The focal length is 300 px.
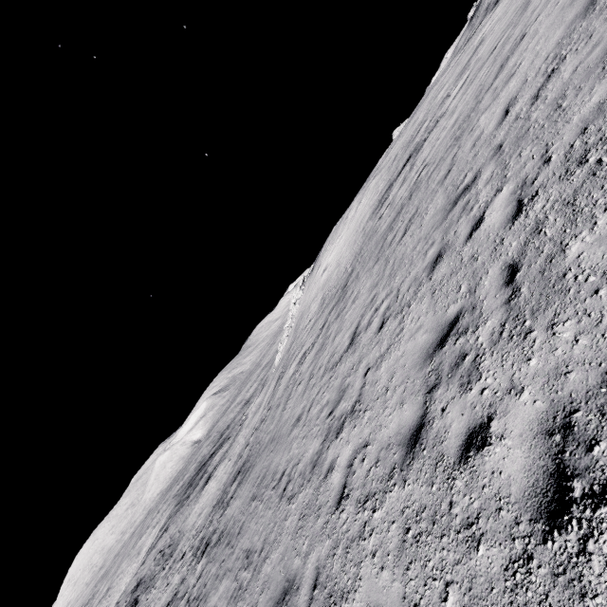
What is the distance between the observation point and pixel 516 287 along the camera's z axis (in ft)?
13.3

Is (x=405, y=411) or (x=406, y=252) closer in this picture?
(x=405, y=411)

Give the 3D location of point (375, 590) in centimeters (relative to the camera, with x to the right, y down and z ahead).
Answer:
(90, 359, 379)

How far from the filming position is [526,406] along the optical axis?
3.09 meters

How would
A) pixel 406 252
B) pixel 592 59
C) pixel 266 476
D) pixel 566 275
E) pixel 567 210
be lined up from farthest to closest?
pixel 266 476 → pixel 406 252 → pixel 592 59 → pixel 567 210 → pixel 566 275

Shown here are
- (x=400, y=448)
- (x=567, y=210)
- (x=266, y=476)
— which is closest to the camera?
(x=567, y=210)

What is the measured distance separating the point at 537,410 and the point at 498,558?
1352 millimetres

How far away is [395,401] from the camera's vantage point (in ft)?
18.3

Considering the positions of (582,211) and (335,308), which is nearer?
(582,211)

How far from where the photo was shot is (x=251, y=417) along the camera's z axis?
2997 cm

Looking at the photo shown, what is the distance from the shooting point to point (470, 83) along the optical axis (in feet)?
42.9

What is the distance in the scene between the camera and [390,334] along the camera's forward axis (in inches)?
288

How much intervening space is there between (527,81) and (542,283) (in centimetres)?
653

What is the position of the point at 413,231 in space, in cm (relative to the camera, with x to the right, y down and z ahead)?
(352, -230, 977)

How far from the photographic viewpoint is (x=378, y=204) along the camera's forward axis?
1872 centimetres

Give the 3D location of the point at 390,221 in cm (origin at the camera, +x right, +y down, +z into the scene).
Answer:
(395, -374, 1383)

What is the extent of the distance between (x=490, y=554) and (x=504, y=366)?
1.88 meters

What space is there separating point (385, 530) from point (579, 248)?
428cm

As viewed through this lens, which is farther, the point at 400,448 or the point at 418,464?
the point at 400,448

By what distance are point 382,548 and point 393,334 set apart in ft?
13.7

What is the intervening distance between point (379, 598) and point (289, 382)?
14.5m

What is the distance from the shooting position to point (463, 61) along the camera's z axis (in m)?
19.4

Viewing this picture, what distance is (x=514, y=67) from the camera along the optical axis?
852 centimetres
